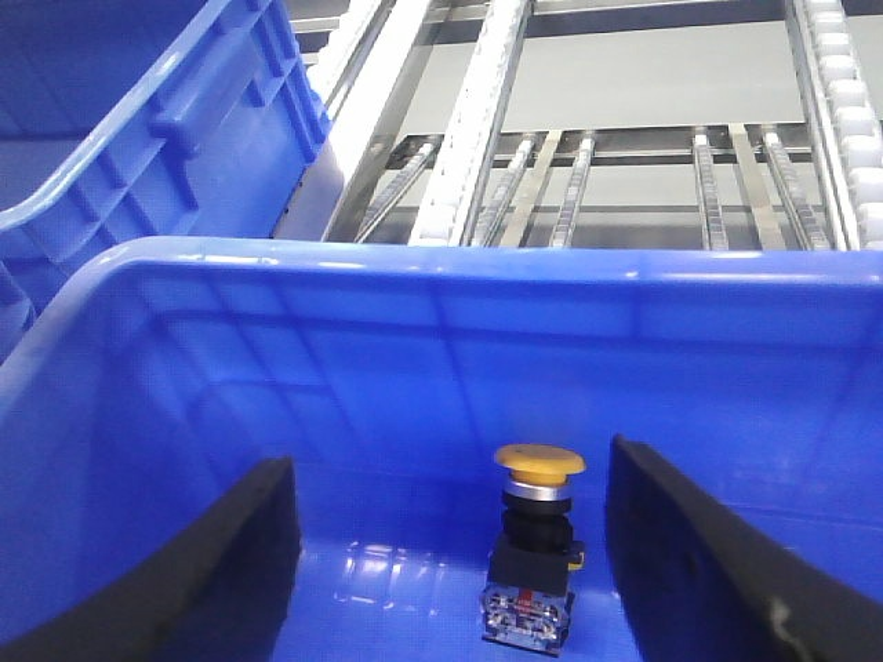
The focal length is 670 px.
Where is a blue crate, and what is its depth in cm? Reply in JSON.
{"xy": [188, 359], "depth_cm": 29.0}
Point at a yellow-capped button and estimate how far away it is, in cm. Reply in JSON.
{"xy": [541, 465], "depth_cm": 26.6}
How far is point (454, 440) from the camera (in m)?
0.301
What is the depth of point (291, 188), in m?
0.514
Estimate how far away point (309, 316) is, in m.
0.253
